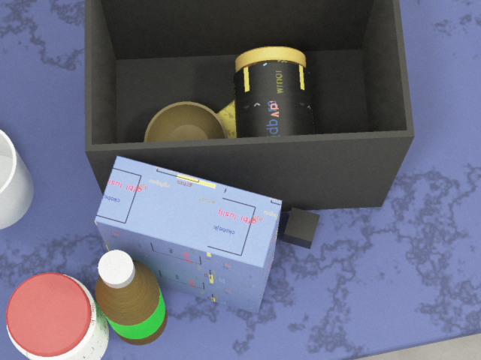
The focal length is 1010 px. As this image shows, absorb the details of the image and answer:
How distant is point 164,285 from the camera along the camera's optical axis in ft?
3.574

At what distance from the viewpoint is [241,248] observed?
896 millimetres

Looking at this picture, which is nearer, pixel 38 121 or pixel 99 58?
pixel 99 58

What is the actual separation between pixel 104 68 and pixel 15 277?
9.85 inches

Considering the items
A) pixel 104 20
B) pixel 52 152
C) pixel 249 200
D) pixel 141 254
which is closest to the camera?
pixel 249 200

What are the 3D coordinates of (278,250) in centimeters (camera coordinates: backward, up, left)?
(-111.4, -7.7, -4.2)

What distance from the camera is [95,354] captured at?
103.6 centimetres

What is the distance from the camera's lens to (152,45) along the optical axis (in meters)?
1.152

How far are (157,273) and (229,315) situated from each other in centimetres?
10.2

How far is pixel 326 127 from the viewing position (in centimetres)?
115.8

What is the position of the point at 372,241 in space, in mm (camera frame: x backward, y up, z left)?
(-1118, -68, -146)

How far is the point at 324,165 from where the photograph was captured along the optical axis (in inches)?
38.83

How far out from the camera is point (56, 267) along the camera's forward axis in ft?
3.632

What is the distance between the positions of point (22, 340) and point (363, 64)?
50.3cm

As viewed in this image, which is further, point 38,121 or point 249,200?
point 38,121

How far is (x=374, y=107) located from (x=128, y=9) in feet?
0.940

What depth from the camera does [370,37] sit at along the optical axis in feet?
3.644
